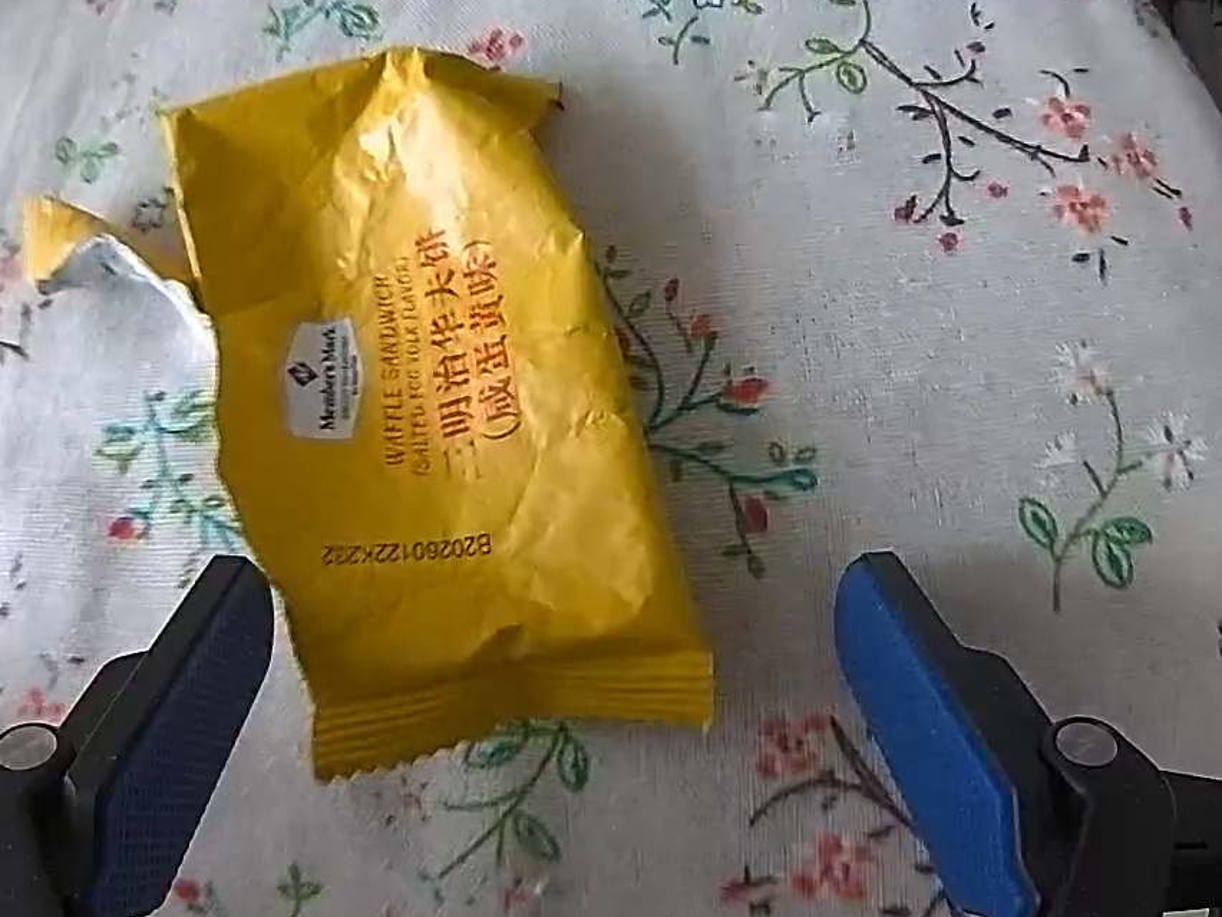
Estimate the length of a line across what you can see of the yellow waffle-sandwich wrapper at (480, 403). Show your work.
True size ≈ 6.3 cm
Endpoints: (219, 476), (626, 364)
Apparent size = √((626 − 219)² + (476 − 364)²) = 422 px
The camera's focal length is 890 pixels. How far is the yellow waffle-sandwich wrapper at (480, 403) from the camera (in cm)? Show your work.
Distance from the camera = focal length × true size / apparent size = 890 × 6.3 / 422 = 13.3 cm
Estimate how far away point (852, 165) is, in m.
0.146
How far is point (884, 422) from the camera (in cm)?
12.7
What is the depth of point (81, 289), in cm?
16.9
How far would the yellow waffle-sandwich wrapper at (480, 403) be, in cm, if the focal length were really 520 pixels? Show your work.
Distance from the camera = focal length × true size / apparent size = 520 × 6.3 / 422 = 7.8 cm
